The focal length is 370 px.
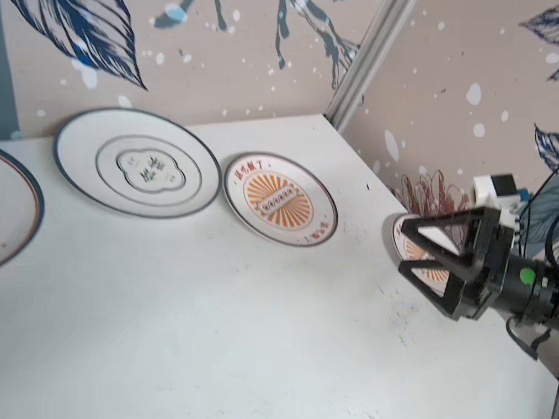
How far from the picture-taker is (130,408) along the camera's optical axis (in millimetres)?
348

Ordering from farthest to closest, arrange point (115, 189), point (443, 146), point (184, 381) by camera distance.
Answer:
1. point (443, 146)
2. point (115, 189)
3. point (184, 381)

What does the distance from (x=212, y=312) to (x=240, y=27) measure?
39.0 centimetres

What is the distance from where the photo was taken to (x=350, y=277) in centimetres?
54.7

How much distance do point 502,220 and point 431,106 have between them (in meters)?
0.427

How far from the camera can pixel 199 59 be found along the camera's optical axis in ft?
1.951

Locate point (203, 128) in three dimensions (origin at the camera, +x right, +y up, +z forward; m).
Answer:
(-0.108, 0.114, 0.641)

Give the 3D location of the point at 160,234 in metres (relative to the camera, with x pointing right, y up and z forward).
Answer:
(-0.130, -0.030, 0.479)

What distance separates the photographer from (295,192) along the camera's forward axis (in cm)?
61.8

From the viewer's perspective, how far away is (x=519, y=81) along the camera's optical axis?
57.8 centimetres

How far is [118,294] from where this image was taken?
1.357 ft

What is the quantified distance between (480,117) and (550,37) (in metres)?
0.157

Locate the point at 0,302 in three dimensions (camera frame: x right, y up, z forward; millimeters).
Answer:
(-227, -77, 376)

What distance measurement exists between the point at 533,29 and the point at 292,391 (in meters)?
0.626

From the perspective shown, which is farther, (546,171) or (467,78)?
(467,78)

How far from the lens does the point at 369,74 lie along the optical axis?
0.802 metres

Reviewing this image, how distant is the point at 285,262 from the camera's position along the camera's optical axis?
520 millimetres

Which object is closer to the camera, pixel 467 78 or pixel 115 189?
pixel 115 189

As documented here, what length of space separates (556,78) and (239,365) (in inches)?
24.29

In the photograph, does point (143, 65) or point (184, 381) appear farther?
point (143, 65)

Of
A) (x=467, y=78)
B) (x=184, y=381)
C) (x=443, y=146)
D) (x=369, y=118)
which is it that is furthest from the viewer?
(x=369, y=118)

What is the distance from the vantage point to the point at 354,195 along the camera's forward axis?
69.3 cm

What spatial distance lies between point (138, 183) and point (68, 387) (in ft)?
0.769
